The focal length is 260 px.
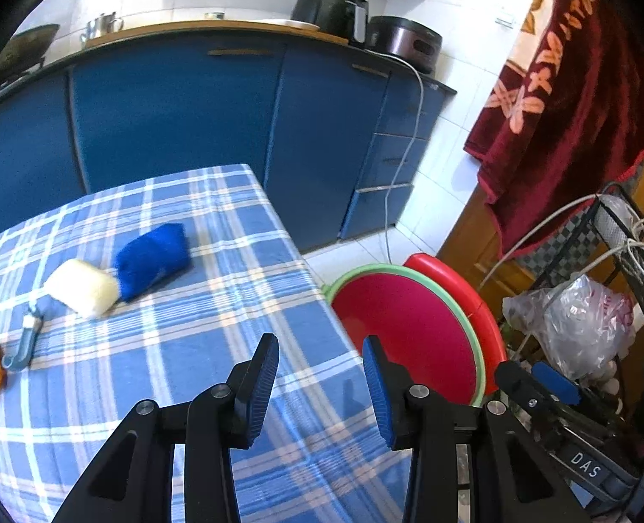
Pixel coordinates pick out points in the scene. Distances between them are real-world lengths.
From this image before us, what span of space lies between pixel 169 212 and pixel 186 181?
76 mm

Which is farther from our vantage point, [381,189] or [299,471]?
[381,189]

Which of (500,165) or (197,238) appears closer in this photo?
(197,238)

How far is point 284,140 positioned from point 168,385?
0.637 m

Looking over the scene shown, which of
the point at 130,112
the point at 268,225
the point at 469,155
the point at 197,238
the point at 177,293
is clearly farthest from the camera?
the point at 469,155

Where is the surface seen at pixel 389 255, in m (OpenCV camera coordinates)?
(0.308, -0.026, 1.178)

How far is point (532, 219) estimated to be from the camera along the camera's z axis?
0.645 m

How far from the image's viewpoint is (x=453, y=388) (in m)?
0.321

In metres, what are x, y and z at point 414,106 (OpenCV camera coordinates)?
(0.341, -0.582, 0.812)

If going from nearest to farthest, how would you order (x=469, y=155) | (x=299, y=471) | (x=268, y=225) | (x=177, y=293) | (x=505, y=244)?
(x=299, y=471), (x=177, y=293), (x=268, y=225), (x=505, y=244), (x=469, y=155)

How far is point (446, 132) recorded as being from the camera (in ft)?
3.125

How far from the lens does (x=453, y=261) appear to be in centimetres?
102.5

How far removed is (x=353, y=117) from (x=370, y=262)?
24.45 inches

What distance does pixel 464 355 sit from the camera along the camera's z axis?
330mm

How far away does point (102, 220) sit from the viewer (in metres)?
0.241

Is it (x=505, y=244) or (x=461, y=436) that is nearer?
(x=461, y=436)

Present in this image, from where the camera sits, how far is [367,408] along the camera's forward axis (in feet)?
0.553

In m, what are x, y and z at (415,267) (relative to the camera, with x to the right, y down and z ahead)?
(0.166, 0.010, 0.446)

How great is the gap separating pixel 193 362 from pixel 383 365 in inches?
5.65

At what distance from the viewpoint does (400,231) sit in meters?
1.339

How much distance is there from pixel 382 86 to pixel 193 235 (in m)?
0.747

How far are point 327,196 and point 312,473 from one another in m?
0.852

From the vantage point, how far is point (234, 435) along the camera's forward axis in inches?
2.35
